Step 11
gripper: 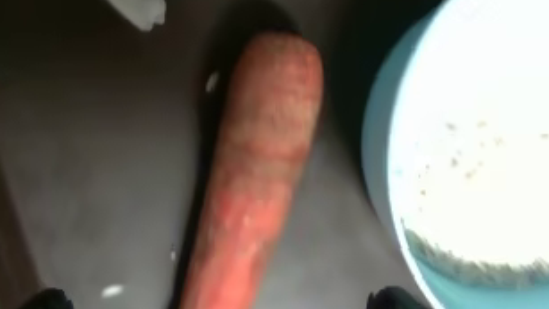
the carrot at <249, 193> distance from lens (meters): 0.163
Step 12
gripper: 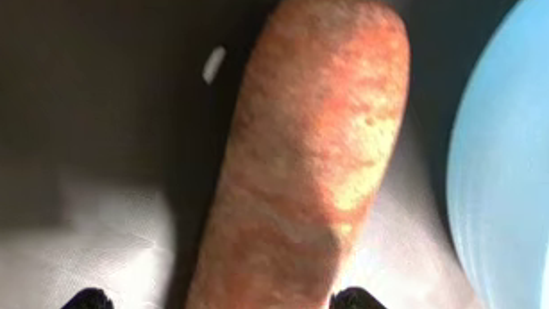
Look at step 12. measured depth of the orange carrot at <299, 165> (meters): 0.090
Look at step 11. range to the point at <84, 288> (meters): 0.178
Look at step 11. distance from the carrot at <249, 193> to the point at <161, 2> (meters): 0.060
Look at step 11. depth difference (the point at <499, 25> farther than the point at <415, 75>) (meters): 0.031
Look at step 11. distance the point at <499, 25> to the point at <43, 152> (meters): 0.142
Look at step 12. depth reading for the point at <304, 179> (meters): 0.091
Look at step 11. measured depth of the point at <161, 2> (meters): 0.164
